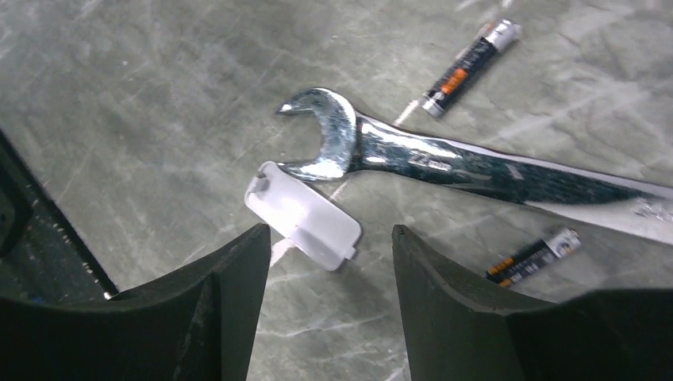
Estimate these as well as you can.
(1) How far left/right must the TCP travel to sit in line with the wrench?
Solution: Roughly 10 cm to the right for the wrench.
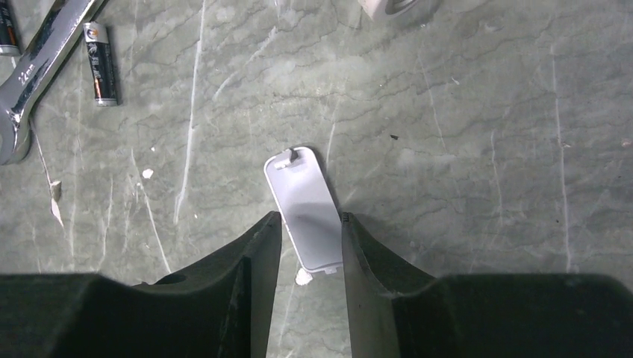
(2) How far left/right must the TCP travel to sit in line with the wrench?
Solution: Roughly 15 cm to the left for the wrench.
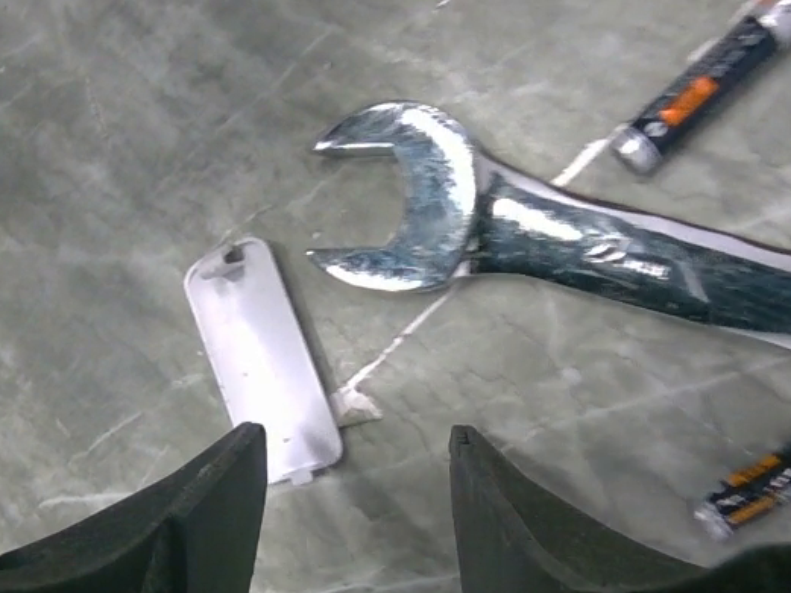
(3) How far left/right must the TCP travel to sit in line with the wrench?
Solution: Roughly 3 cm to the right for the wrench.
